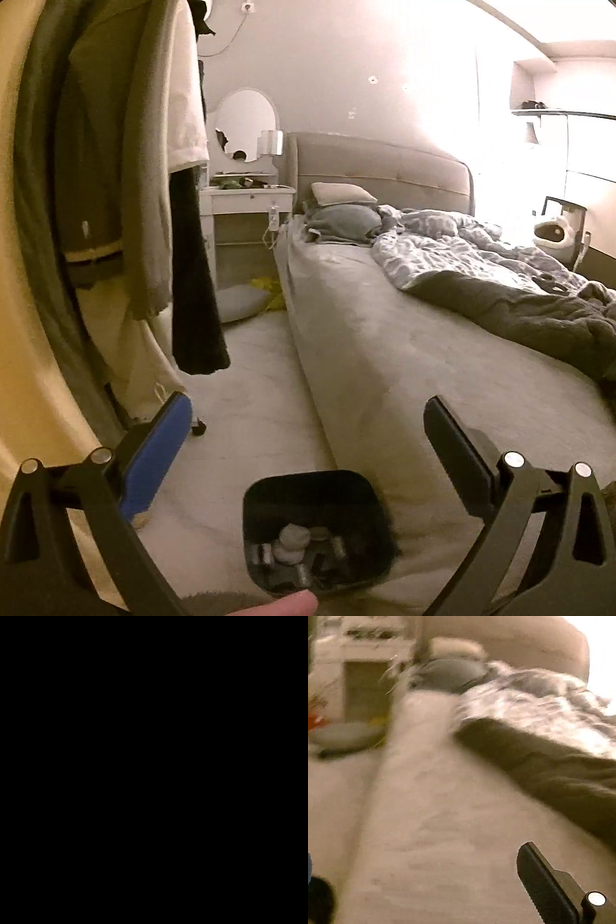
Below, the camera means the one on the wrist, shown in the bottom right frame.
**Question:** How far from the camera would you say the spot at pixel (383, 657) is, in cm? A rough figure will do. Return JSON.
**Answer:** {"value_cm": 155}

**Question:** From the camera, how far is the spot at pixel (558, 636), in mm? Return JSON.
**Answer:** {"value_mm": 1808}

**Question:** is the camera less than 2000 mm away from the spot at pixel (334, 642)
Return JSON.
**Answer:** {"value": true}

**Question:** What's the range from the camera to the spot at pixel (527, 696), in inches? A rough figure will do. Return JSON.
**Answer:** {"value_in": 52}

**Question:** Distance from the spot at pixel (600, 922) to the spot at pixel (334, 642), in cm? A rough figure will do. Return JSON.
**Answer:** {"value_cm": 185}

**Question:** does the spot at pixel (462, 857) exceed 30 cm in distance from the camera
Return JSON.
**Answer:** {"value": true}

